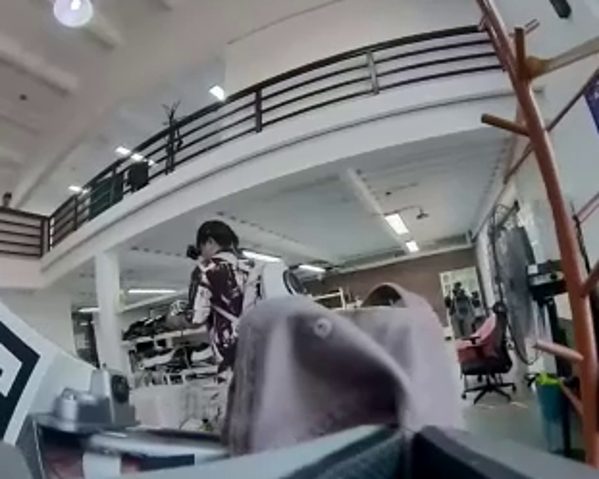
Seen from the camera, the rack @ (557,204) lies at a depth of 0.3 metres.
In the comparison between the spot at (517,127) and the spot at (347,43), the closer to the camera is the spot at (517,127).
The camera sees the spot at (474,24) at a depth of 2.5 metres.
